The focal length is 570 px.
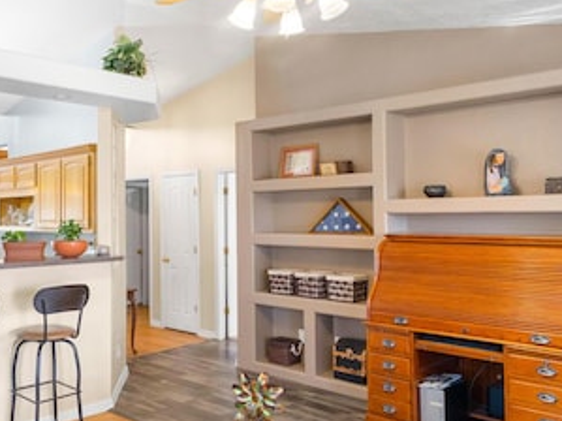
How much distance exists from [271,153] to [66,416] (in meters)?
3.01

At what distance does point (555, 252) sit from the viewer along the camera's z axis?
372 centimetres

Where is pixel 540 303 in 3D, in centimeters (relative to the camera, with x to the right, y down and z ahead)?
(144, 53, 364)

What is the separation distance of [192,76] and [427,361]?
394cm

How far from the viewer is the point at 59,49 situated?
16.9 ft

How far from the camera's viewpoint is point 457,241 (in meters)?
4.11

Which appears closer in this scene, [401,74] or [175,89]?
[401,74]

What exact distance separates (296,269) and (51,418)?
2540mm

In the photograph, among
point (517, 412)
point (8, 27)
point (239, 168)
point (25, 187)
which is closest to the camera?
point (517, 412)

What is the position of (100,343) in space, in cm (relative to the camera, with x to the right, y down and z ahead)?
(-136, 100, 414)

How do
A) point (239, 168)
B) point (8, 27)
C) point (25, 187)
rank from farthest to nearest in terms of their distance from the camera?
1. point (25, 187)
2. point (239, 168)
3. point (8, 27)

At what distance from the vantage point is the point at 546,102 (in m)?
4.27

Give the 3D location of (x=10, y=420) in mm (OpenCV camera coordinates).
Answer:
(-1782, 1388, 3533)

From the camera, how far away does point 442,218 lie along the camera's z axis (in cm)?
469

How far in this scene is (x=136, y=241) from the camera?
8503 millimetres

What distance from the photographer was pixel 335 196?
5307 millimetres

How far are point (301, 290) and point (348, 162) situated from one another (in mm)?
1177

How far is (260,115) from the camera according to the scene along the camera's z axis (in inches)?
228

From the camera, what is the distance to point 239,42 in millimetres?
5781

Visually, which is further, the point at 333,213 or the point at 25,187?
the point at 25,187

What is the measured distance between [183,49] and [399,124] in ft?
7.64

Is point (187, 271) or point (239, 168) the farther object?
point (187, 271)

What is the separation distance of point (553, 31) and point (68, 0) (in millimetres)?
3463
